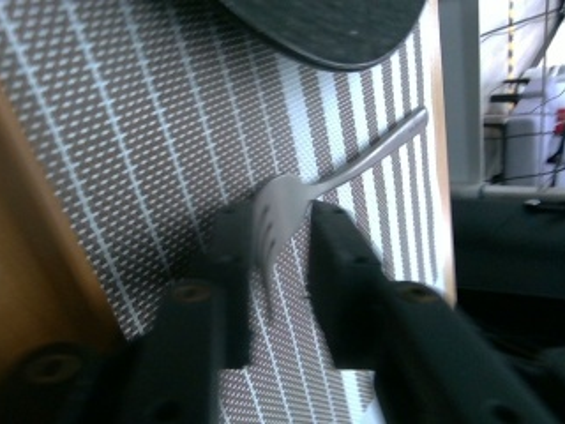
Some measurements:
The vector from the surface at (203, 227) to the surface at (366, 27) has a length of 9.1 centimeters.
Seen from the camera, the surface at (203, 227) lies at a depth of 9.6 centimeters.
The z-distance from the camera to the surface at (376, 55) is 13.7 centimeters.
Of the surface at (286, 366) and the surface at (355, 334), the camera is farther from the surface at (286, 366).
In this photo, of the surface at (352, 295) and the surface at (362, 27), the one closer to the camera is the surface at (352, 295).
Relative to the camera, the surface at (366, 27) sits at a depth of 13.4 centimeters.
